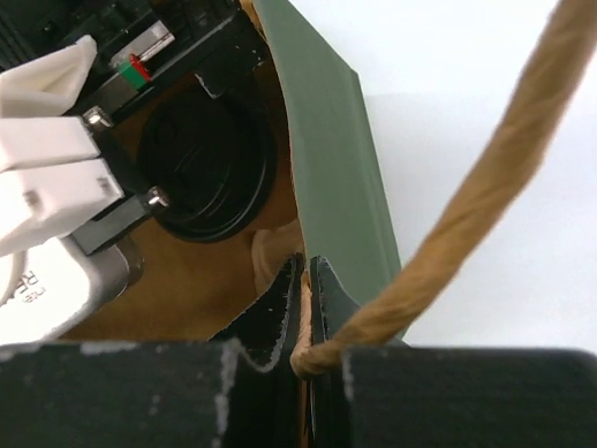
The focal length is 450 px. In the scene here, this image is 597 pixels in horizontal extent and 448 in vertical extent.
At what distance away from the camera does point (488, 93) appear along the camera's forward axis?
462 millimetres

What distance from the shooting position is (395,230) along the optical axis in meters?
0.43

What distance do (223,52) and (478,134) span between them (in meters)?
0.38

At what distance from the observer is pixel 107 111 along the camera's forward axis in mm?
127

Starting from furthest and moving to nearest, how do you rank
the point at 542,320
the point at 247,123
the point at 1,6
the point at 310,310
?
the point at 542,320
the point at 247,123
the point at 1,6
the point at 310,310

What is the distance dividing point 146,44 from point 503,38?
0.46 meters

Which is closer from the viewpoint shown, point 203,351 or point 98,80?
point 203,351

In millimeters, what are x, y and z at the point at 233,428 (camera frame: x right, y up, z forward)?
(-5, -17, 38)

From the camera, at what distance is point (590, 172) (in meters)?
0.46

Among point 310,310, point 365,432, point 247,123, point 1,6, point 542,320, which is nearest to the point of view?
point 365,432

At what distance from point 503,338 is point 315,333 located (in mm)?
399

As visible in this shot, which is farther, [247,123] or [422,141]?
[422,141]

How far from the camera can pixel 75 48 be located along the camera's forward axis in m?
0.12

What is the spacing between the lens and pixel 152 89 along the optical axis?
0.427ft

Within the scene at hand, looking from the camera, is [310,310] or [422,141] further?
[422,141]

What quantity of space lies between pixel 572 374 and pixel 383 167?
0.41 metres

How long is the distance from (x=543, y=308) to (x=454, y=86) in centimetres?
23.9

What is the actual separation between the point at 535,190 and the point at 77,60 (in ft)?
1.48

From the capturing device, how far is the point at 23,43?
0.12m

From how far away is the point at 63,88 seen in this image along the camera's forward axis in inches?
4.43

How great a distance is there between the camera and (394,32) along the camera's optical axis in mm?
460

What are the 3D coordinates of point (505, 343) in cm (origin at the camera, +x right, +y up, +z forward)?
(19.8, -11.5, 42.6)

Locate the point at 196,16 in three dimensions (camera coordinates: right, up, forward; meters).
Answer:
(-0.030, 0.061, 0.132)
